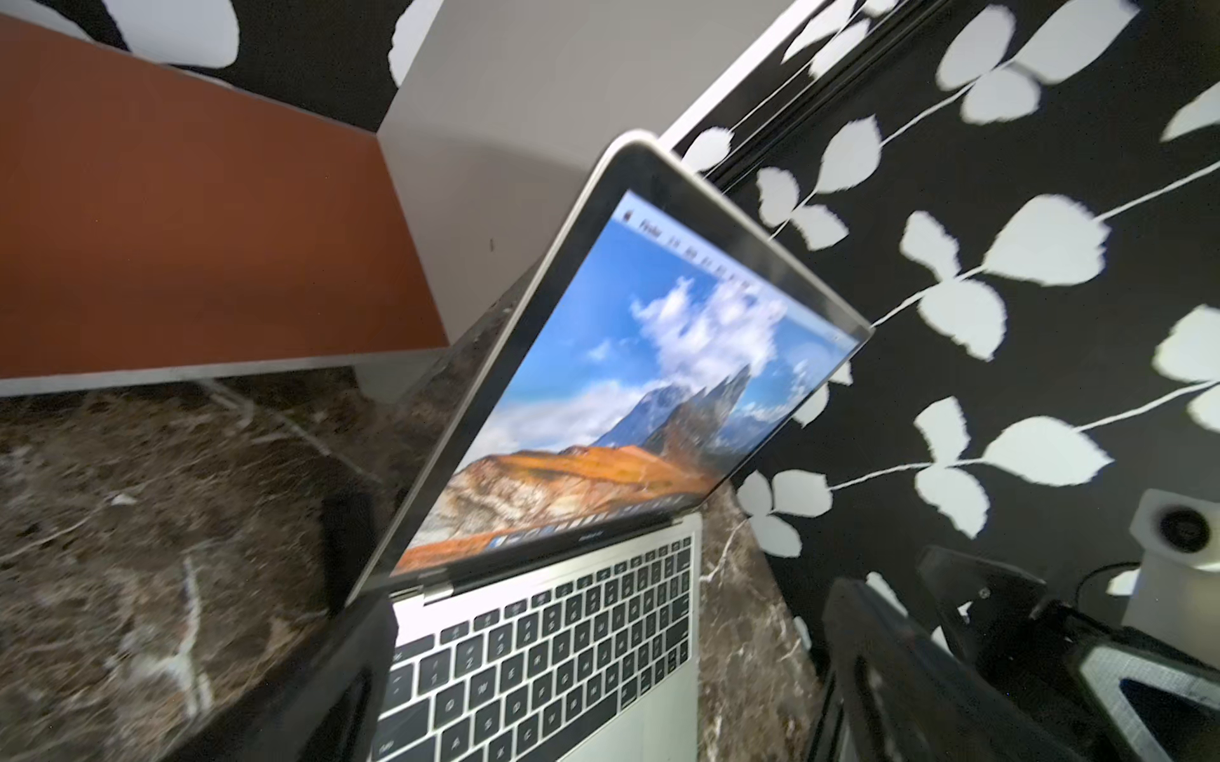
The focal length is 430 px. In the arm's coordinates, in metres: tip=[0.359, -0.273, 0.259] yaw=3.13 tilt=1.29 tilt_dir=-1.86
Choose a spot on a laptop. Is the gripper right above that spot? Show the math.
Laptop: at (675, 334)
Going straight down, the gripper lands at: (378, 677)
Gap right in the image ≈ 0.032 m
Gap up in the image ≈ 0.095 m
Image right, in the arm's axes = (cos(yaw), sin(yaw)) = (cos(3.13), sin(3.13)) = (-1.000, 0.012)
Image up, in the arm's axes = (-sin(yaw), cos(yaw)) = (-0.012, -1.000)
Move = gap right × image right + gap up × image up = 0.032 × (-1.000, 0.012) + 0.095 × (-0.012, -1.000) = (-0.033, -0.095) m
Goal = tip + move = (0.359, -0.273) + (-0.033, -0.095) = (0.326, -0.368) m
Distance to move = √((-0.033)² + (-0.095)²) = 0.101 m
Lined up (within 0.02 m)? 0.101 ≥ 0.02, so no
